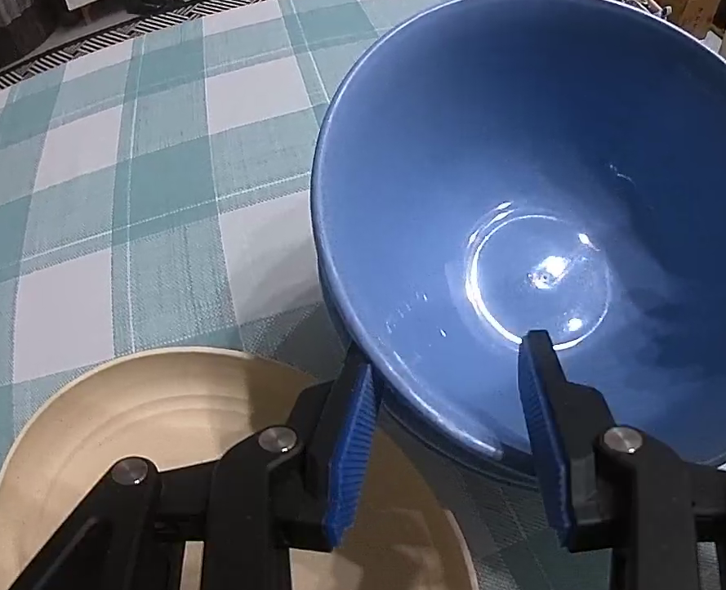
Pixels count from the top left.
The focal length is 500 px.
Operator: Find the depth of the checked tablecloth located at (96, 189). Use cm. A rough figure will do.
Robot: 31
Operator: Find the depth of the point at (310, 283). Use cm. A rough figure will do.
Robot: 26
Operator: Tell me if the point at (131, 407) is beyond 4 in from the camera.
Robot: Yes.
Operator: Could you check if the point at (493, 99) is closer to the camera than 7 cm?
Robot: No.
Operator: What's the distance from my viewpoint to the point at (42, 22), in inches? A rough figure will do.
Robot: 50
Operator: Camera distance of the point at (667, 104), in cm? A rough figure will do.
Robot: 16
